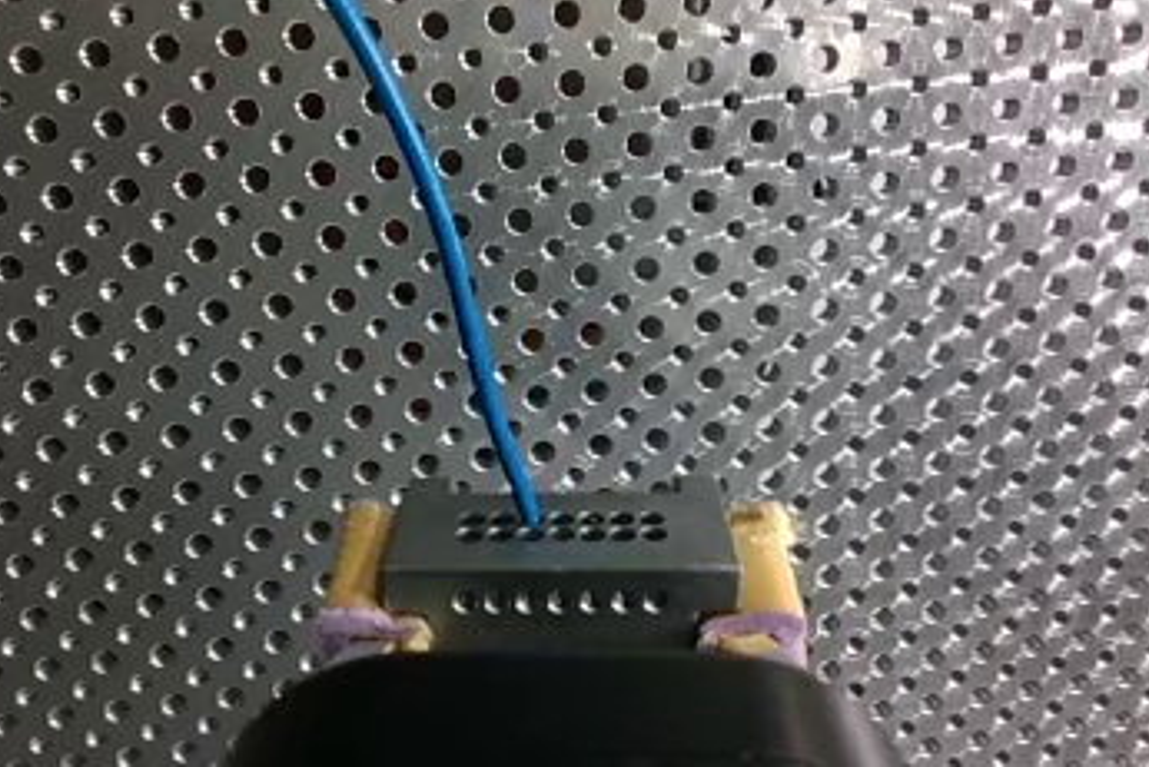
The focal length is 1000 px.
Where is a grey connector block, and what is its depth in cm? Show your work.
Location: (602, 579)
Endpoints: (386, 567), (735, 563)
Span in pixels = sqrt((735 - 386)^2 + (567 - 563)^2) = 349 px
Real span ≈ 3.5 cm
Distance = focal length * real span / span in pixels = 1000 * 3.5 / 349 = 10.0 cm
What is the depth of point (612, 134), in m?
0.30
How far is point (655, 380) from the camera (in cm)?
33.4
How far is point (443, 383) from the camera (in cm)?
32.6
